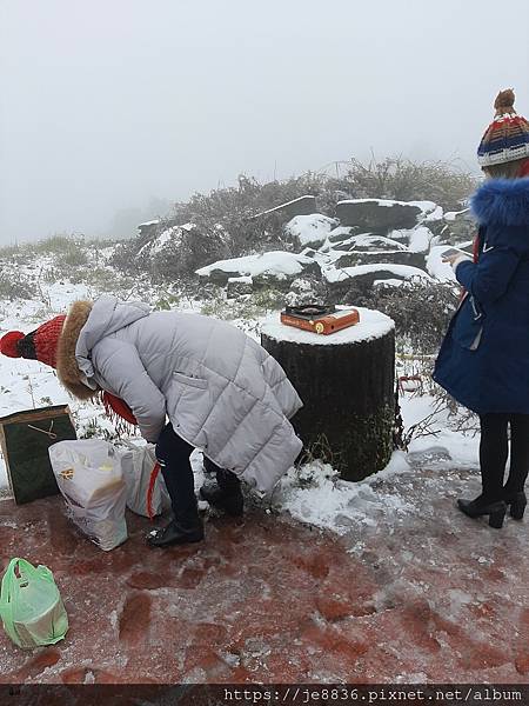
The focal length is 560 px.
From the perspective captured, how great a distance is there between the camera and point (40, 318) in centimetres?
698

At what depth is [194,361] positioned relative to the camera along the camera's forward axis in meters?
2.39

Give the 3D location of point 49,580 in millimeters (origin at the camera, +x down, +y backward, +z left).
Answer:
(876, -2164, 826)

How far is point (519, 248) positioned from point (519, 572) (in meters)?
1.35

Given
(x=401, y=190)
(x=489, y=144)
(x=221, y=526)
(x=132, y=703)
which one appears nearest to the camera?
(x=132, y=703)

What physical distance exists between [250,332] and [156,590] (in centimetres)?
380

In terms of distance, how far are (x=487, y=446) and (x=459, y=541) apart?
18.1 inches

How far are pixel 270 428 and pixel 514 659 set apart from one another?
4.04 feet

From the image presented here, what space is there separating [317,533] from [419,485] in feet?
2.35

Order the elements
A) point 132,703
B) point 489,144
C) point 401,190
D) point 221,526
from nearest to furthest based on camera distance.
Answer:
point 132,703 < point 489,144 < point 221,526 < point 401,190

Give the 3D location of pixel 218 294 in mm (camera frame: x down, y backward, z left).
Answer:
(-830, -8016, 662)

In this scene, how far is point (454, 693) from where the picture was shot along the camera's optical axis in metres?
1.85

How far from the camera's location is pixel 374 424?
308cm

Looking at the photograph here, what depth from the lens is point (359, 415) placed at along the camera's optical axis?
3.02 m

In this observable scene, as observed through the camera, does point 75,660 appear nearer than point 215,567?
Yes

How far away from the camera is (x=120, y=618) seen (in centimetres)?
221

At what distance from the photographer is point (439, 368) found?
2.69 m

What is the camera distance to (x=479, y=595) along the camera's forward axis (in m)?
2.27

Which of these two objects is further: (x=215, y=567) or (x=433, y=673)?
(x=215, y=567)

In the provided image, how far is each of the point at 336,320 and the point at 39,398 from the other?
9.12ft

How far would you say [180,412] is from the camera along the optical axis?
2.37 metres

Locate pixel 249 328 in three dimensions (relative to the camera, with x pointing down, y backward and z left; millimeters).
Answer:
(-259, -6047, 158)

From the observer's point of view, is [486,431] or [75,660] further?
[486,431]
